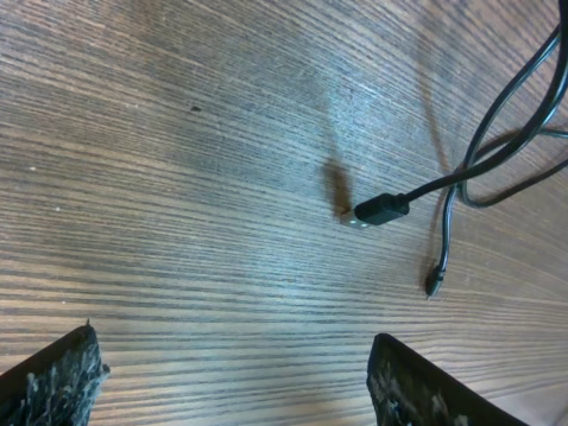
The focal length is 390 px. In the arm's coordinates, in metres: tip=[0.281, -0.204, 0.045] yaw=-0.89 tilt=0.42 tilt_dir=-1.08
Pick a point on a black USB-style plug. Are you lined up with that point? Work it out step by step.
Black USB-style plug: at (385, 208)
Going straight down, the gripper lands at: (172, 230)
Offset right in the picture ≈ 0.088 m
Offset up in the picture ≈ -0.003 m
Picture right, in the arm's axes = (cos(yaw), sin(yaw)) = (cos(-0.89), sin(-0.89)) = (0.629, -0.777)
Picture up, in the arm's axes = (-sin(yaw), cos(yaw)) = (0.777, 0.629)
Move = offset right · picture right + offset up · picture up = 0.088 · (0.629, -0.777) + (-0.003) · (0.777, 0.629) = (0.053, -0.070) m
New position = tip + move = (0.281, -0.204) + (0.053, -0.070) = (0.334, -0.274) m
Distance to move = √(0.053² + (-0.070)²) = 0.088 m
Lined up (within 0.02 m)? 0.088 ≥ 0.02, so no
